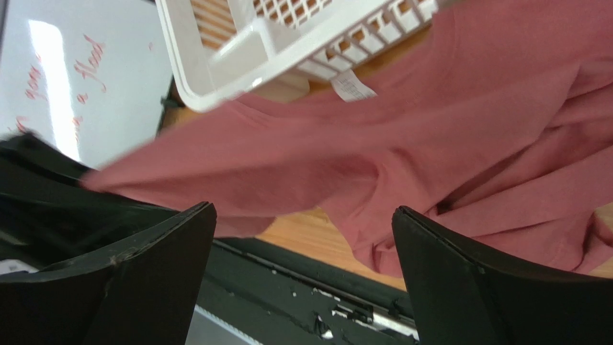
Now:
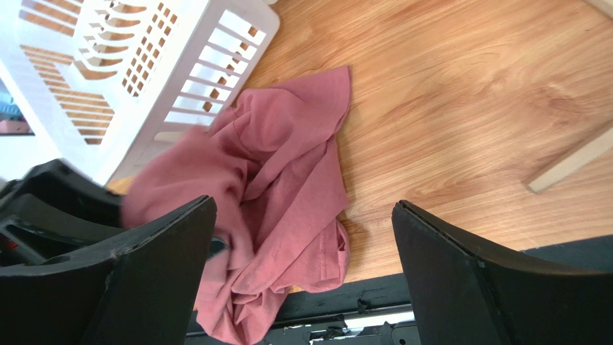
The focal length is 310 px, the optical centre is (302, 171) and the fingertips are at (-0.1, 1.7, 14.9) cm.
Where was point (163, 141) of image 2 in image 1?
[289, 84]
